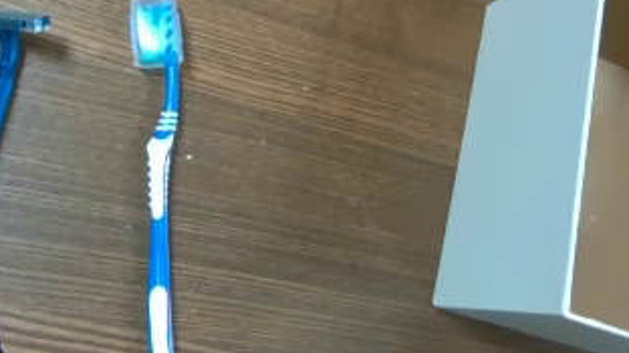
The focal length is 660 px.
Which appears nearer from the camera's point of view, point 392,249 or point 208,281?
point 208,281

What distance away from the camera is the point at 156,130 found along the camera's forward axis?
306 millimetres

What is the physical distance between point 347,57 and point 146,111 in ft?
0.368

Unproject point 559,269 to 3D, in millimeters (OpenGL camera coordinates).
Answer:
(98, -37, -265)

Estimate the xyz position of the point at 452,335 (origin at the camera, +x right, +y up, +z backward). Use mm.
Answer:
(72, -83, -350)

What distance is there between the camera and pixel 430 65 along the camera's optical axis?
37.2 centimetres

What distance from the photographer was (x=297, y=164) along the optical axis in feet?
1.102

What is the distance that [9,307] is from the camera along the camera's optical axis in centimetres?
28.4

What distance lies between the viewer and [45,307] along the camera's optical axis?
0.289 m

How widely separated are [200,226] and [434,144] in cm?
13.7

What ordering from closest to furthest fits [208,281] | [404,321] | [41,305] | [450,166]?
[41,305]
[208,281]
[404,321]
[450,166]

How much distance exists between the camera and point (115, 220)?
0.303 metres

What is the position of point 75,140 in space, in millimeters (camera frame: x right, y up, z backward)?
(-111, 17, -302)

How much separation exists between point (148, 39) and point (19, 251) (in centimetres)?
11.1

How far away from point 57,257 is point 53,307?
0.022 meters

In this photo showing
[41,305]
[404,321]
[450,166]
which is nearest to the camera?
[41,305]

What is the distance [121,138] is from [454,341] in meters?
0.199

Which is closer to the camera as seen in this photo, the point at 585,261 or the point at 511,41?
the point at 511,41

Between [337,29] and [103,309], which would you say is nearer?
[103,309]

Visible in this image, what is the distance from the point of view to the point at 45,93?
0.301 meters

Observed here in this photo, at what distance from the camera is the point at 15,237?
289 millimetres

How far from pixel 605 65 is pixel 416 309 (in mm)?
205

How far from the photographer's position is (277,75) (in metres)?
0.340
